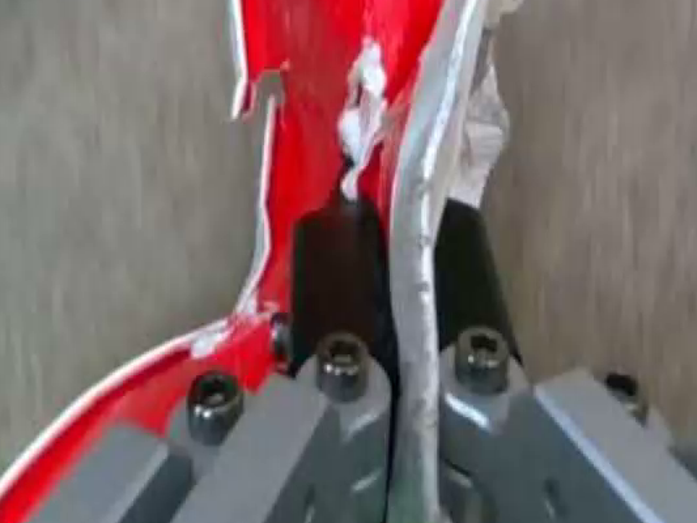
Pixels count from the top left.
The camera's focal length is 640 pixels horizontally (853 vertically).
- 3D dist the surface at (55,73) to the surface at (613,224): 16.7 centimetres
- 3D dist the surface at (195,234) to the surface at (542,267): 9.1 centimetres
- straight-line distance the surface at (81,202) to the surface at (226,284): 5.1 centimetres
